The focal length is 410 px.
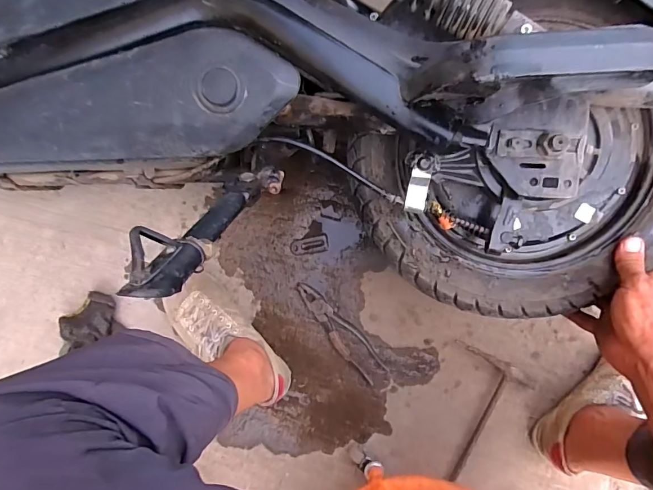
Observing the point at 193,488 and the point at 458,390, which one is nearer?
the point at 193,488

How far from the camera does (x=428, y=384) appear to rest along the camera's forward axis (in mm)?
676

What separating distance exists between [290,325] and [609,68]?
54.5 centimetres

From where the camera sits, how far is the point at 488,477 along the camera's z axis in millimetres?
653

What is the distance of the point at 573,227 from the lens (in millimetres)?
458

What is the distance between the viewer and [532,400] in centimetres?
65.8

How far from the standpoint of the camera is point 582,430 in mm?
582

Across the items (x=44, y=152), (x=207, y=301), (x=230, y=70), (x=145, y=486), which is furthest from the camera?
(x=207, y=301)

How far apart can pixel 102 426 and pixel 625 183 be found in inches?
21.48

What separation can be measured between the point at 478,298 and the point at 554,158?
0.556 ft

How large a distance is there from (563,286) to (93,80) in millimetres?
545

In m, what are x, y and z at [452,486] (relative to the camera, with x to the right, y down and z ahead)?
(0.174, 0.335, 0.581)

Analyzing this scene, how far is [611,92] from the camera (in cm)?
38.2

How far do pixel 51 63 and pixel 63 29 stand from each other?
3.7cm

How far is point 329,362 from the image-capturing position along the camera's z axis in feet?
2.244

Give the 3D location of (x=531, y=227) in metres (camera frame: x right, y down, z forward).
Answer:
(0.224, -0.019, 0.462)

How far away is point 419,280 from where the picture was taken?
48.9 cm

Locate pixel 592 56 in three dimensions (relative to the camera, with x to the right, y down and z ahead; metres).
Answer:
(0.172, -0.122, 0.276)

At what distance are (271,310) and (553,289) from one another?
0.419m

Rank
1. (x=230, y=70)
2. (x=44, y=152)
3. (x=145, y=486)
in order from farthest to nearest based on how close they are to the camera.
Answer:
(x=44, y=152), (x=230, y=70), (x=145, y=486)

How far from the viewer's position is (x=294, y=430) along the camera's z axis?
687 mm

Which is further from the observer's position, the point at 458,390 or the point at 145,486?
the point at 458,390

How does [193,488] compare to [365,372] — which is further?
[365,372]
